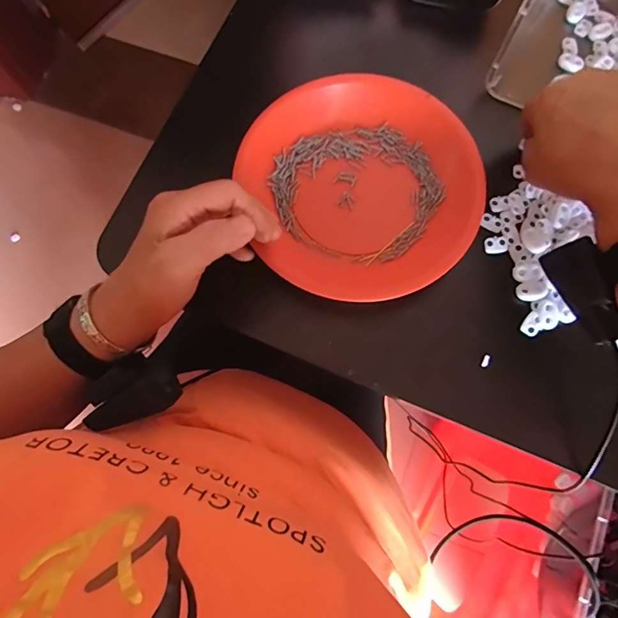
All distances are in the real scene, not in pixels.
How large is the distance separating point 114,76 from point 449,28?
4.228 feet

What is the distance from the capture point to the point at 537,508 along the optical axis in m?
0.56

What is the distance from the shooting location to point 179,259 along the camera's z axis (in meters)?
0.24

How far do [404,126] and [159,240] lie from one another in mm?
239

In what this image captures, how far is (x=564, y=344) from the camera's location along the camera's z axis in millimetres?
347

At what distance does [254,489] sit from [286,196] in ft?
0.76

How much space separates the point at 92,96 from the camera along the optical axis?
1368 mm

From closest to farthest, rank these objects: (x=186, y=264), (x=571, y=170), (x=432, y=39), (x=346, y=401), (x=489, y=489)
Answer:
(x=186, y=264) → (x=571, y=170) → (x=432, y=39) → (x=346, y=401) → (x=489, y=489)

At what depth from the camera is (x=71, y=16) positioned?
1.37 m

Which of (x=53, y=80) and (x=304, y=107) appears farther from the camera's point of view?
(x=53, y=80)

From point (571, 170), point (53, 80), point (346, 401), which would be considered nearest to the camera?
point (571, 170)

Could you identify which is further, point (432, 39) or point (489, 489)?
point (489, 489)

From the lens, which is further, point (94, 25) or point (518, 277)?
point (94, 25)

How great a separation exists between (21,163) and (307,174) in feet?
4.39

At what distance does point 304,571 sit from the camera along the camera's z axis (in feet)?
0.68

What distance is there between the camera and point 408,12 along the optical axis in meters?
0.43

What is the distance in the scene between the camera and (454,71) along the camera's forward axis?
46.6 cm

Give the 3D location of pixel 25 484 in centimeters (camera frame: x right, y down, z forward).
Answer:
(-13.9, 8.6, 21.1)

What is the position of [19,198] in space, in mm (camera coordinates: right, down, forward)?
(-885, -337, 1312)

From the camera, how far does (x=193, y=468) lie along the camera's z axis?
25.2cm

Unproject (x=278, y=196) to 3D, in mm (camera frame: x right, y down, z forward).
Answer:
(-26, -96, 364)

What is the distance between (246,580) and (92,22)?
1.74 meters

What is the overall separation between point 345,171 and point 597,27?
10.82 inches
